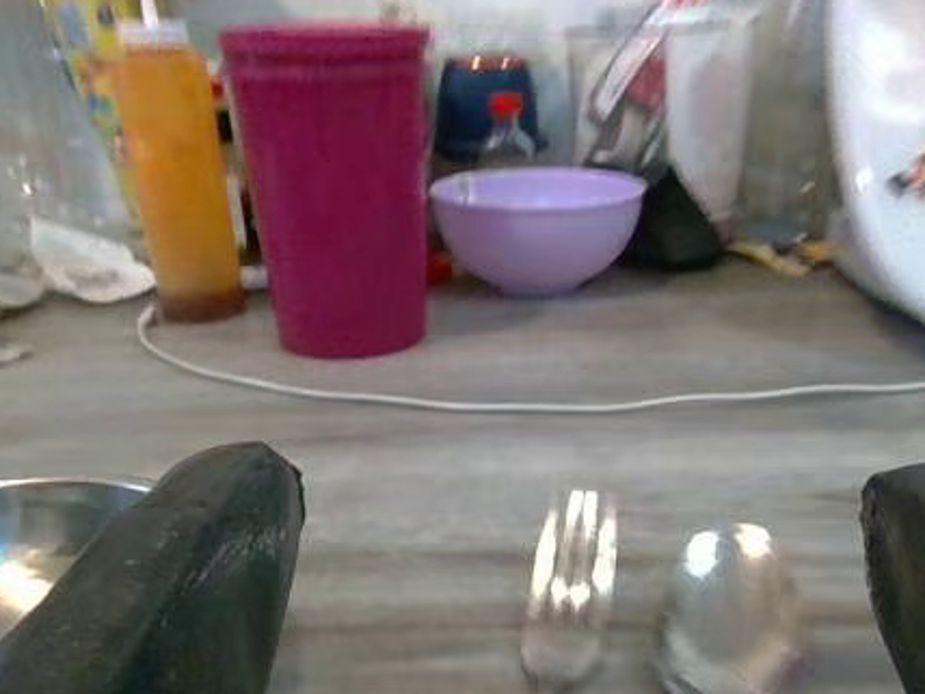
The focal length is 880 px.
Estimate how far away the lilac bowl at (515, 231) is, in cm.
54.8
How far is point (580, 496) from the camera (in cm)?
33.6
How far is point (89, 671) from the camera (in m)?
0.06
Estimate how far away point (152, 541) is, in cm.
7.2
